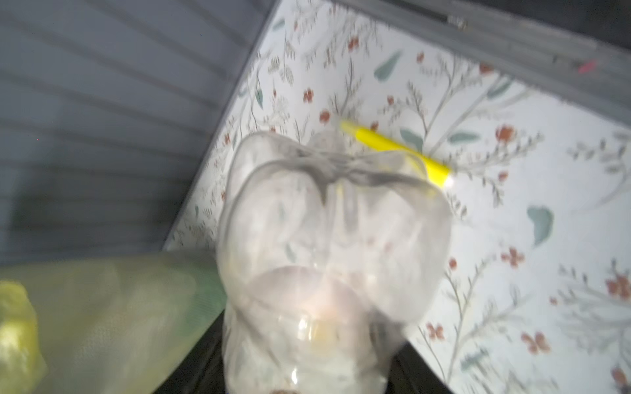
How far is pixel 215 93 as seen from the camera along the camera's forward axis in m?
0.399

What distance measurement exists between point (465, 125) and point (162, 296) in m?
0.359

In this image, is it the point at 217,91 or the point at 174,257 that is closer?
the point at 174,257

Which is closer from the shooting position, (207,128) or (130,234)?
(207,128)

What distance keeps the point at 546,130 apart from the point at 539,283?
0.331 feet

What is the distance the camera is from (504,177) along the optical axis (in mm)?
169

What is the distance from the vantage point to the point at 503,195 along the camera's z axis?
0.555ft

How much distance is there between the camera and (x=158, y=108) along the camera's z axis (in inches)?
14.08

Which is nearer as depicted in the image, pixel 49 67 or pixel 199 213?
pixel 49 67

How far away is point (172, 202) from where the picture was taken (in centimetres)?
48.7

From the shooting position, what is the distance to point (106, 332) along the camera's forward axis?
215 mm

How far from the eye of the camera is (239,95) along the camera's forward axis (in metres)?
0.374

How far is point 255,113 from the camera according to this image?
347mm

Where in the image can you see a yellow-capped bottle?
(328, 246)

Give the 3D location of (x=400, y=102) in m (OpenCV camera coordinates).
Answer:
(0.095, -0.083, 0.218)

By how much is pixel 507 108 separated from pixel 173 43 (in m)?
0.399

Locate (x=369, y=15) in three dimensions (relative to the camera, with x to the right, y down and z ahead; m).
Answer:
(0.072, -0.184, 0.245)

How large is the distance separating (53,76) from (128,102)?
0.250 ft
